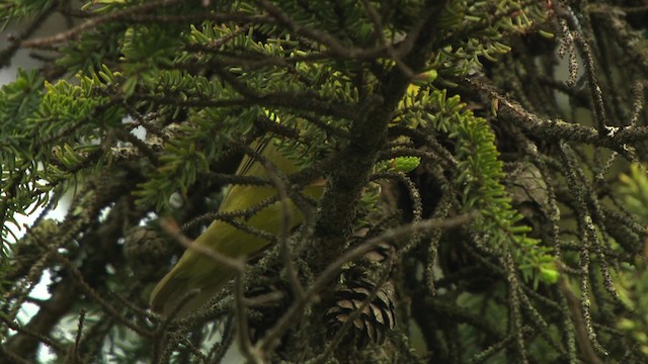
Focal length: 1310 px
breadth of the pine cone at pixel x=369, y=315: 24 millimeters
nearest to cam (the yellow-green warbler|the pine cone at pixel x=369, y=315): The pine cone
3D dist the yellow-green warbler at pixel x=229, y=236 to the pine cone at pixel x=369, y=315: 128 millimeters
